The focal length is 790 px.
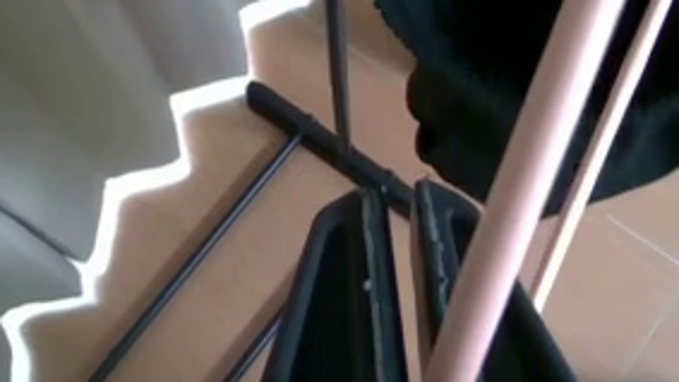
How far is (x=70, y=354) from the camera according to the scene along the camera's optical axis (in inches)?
49.94

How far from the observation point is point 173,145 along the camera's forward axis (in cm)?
135.6

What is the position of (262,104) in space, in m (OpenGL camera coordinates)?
(-0.130, 0.145, -1.355)

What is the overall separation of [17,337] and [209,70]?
0.535m

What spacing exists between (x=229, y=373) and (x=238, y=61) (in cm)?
51.8

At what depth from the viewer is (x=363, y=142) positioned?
4.472 feet

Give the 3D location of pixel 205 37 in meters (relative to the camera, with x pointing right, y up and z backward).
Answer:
(-0.204, 0.231, -1.213)

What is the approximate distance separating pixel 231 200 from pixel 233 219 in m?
0.037

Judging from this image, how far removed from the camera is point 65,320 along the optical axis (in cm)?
128.7

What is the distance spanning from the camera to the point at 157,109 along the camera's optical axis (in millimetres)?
1260

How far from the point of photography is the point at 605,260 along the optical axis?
3.999ft

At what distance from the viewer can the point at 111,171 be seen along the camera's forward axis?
4.140ft

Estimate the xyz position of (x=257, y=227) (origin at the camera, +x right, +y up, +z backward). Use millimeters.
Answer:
(-138, -64, -1336)

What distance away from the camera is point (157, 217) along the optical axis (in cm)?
135.5

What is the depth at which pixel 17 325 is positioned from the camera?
4.123ft

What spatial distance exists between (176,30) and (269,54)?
28.3cm

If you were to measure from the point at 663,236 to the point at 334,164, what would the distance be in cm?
54.3

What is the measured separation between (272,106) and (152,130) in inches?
8.10
